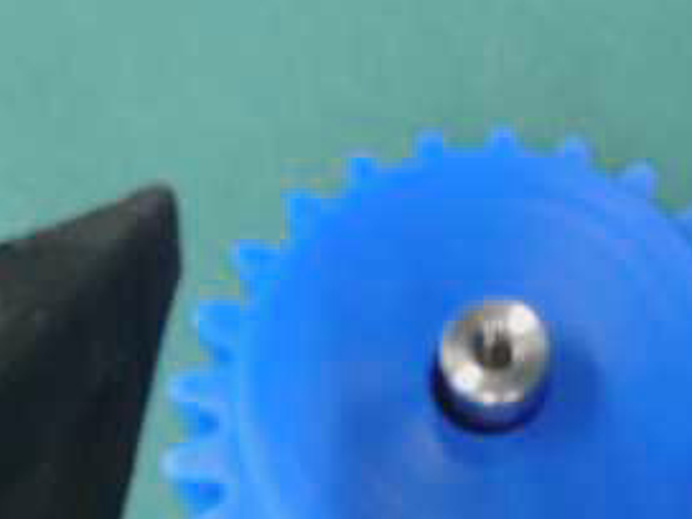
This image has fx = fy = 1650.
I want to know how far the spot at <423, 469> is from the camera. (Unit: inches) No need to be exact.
Its depth is about 7 in.
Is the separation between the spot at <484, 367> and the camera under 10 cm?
No
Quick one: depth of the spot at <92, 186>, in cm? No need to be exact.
About 25 cm from the camera.
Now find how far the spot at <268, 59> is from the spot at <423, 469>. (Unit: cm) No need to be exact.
About 9 cm, straight-line.
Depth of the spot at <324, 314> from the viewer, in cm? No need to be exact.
Looks like 19 cm.
